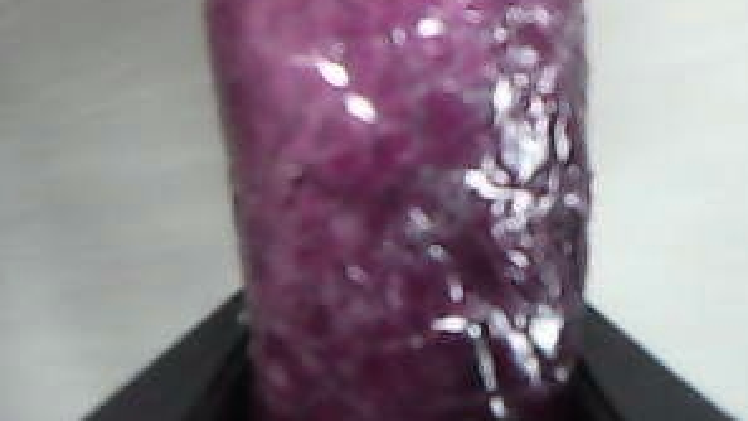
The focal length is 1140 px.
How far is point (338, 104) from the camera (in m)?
0.088
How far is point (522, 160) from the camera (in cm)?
9.2
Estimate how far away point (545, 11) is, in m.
0.092
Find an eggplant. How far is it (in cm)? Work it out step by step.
Pixel: (399, 160)
Edges: (233, 184), (588, 170)
Size in pixels = sqrt((588 - 233)**2 + (184 - 170)**2) = 355 px
Actual size ~ 3.0 cm
Distance from the camera = focal length * actual size / size in pixels = 1140 * 3.0 / 355 = 9.6 cm
